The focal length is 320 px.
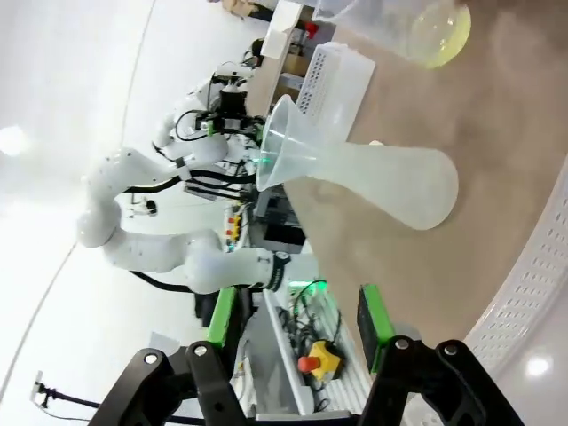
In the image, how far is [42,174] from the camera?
3528 millimetres

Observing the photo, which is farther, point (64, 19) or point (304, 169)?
point (64, 19)

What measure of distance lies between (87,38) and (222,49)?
1.885 m

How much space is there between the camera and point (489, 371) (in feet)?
0.765

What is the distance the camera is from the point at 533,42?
0.778ft

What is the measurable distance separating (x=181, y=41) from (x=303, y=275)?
4.033m

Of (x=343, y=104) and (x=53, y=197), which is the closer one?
(x=343, y=104)

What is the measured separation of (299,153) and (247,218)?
180.6 cm

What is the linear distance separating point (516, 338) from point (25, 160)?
5022mm

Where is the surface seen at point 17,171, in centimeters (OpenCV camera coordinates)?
(-365.8, -63.8, 327.4)

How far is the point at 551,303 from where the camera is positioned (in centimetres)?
20.1

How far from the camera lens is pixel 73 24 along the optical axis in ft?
9.702

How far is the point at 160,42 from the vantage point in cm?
359.7

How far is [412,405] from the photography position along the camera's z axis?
9.65 inches

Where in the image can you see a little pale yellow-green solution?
[441, 37]

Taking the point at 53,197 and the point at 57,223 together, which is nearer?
the point at 57,223

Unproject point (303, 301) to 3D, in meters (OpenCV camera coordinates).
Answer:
(0.054, 0.245, 0.933)

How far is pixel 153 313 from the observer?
2.603 metres
